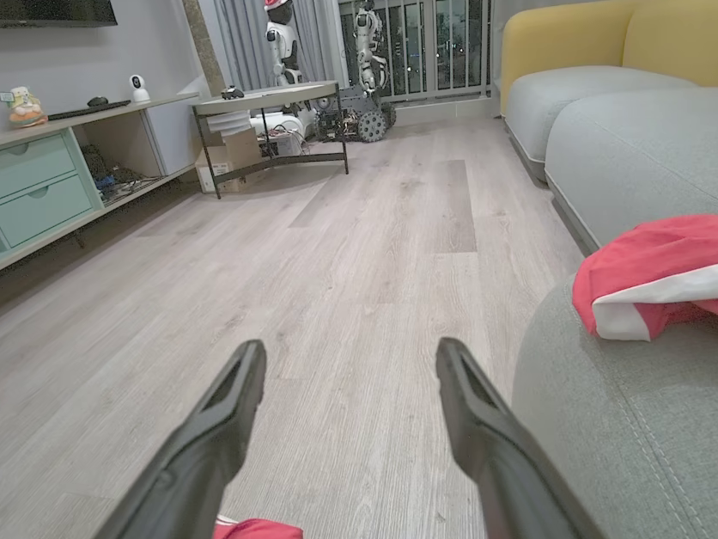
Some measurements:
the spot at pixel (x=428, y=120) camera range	374.8 cm
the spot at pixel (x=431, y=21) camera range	364.3 cm
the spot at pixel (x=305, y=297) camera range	123.4 cm
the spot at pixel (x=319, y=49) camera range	354.1 cm
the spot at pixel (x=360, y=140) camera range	333.4 cm
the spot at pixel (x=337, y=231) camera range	167.5 cm
